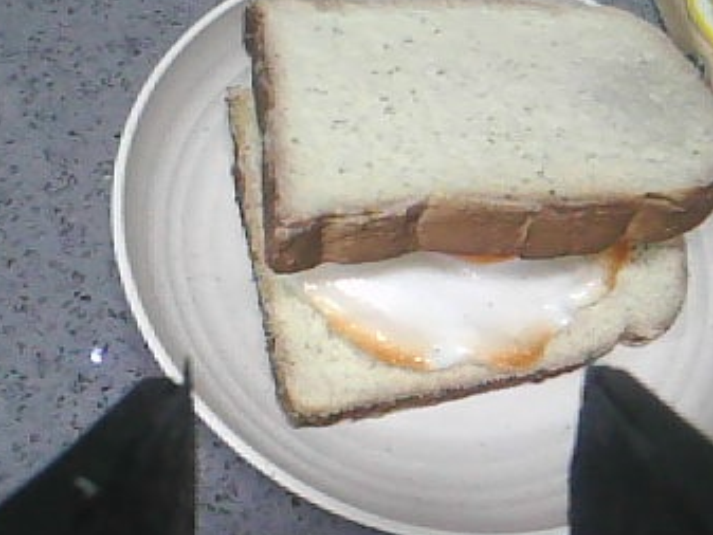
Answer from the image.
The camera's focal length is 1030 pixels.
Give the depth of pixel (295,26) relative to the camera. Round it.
~12 inches.
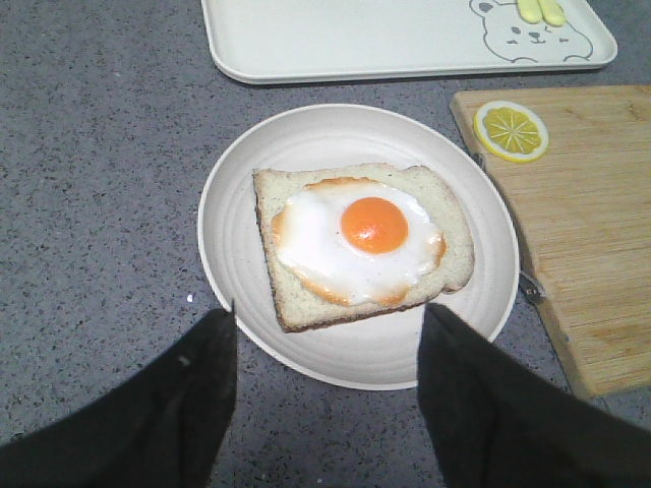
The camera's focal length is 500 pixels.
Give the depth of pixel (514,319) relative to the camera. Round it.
~13 inches.
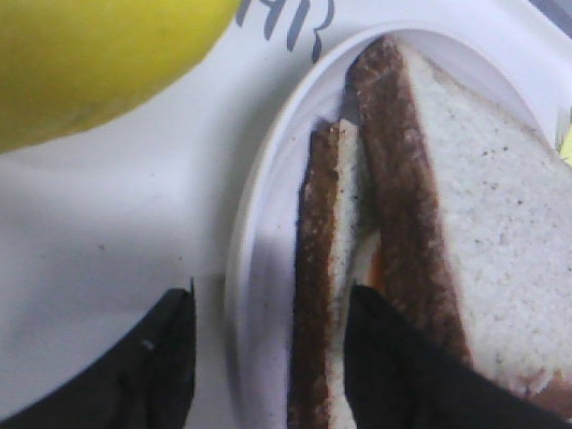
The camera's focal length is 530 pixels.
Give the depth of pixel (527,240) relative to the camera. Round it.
~7 inches.
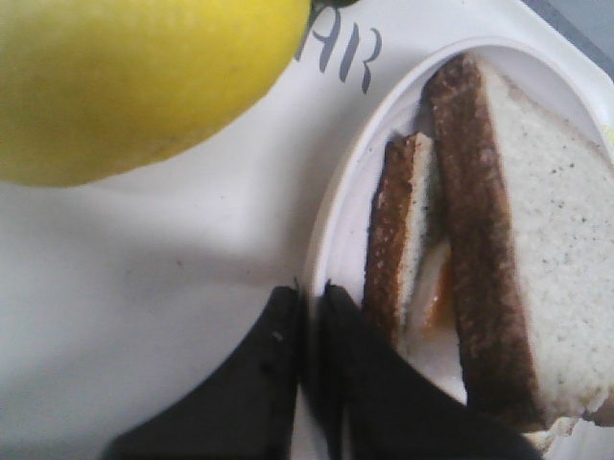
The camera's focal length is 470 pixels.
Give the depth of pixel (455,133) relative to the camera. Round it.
~6 inches.
